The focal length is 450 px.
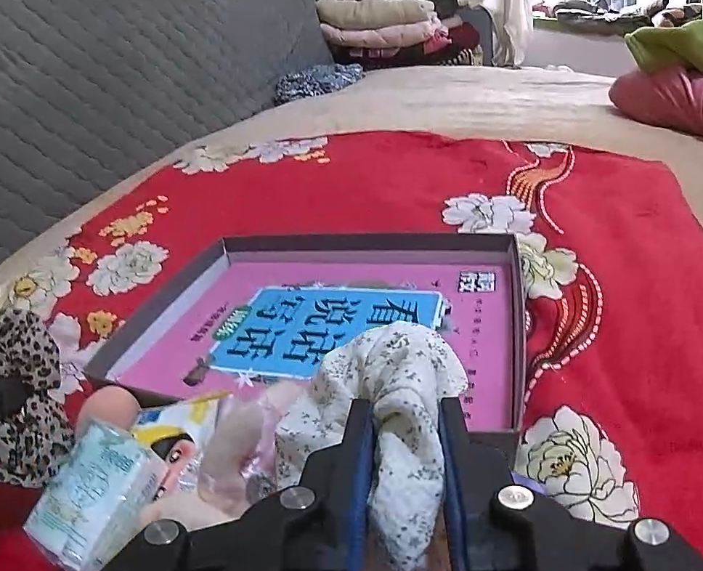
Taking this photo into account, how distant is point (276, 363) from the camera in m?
0.319

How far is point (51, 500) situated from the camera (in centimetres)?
16.9

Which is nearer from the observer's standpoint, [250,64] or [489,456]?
[489,456]

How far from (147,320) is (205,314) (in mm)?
55

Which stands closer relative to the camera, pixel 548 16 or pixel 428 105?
pixel 428 105

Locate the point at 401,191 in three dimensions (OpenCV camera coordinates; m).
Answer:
(0.062, -0.118, 0.548)

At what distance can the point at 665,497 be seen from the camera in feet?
0.574

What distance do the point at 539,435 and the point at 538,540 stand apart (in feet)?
0.605

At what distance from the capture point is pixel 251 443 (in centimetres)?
17.7

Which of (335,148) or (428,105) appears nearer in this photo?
(335,148)

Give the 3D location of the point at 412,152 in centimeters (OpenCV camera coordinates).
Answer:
(8.8, -19.8, 64.1)

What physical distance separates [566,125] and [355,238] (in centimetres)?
62.9

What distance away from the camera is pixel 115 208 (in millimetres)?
644

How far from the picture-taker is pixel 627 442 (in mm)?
216

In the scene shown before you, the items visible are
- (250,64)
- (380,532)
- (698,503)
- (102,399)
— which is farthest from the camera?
(250,64)

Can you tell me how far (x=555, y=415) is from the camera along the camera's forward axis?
0.737 ft

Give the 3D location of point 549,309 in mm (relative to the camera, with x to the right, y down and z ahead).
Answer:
(151, 18, 318)

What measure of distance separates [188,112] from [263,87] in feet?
1.283

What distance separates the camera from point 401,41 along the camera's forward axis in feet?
5.575

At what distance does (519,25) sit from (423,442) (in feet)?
8.933

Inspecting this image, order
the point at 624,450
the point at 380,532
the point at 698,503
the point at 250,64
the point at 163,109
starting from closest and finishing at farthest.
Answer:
the point at 380,532 → the point at 698,503 → the point at 624,450 → the point at 163,109 → the point at 250,64

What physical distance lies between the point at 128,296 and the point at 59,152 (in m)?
0.499

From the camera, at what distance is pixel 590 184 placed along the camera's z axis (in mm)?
506
